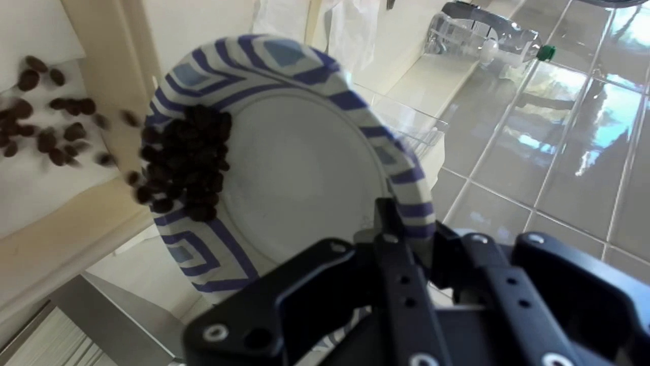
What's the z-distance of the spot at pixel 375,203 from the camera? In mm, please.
172 millimetres
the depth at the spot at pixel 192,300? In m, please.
0.444 metres
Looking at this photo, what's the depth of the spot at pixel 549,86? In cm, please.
72.1 centimetres
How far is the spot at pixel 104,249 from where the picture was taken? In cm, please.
24.5 centimetres
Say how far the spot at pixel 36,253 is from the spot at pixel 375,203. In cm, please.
20.8 centimetres
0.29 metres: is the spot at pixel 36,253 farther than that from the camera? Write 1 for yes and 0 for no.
0
